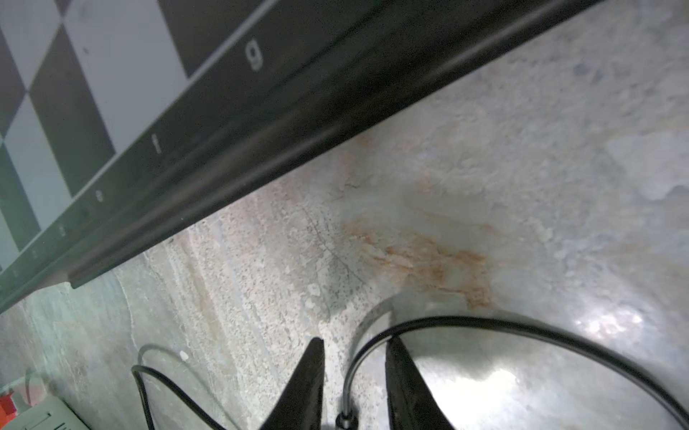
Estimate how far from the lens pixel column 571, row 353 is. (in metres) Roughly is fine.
0.08 m or so.
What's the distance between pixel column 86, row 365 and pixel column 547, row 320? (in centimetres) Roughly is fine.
Best guess: 37 cm.
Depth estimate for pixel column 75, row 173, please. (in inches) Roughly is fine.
Maybe 4 in.
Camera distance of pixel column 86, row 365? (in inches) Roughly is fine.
That's 9 in.
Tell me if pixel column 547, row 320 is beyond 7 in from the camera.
no
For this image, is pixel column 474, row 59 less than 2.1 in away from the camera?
no
